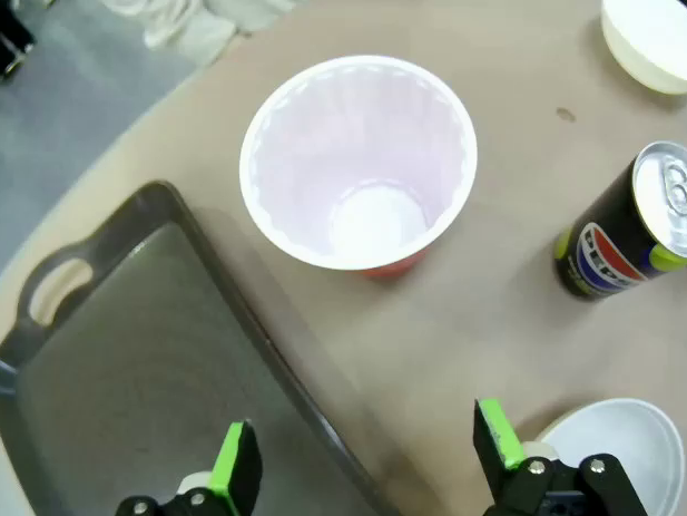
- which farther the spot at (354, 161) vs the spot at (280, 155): spot at (354, 161)
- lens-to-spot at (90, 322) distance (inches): 10.9
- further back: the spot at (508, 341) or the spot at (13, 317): spot at (13, 317)
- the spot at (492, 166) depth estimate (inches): 9.9
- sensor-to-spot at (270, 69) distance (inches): 11.9
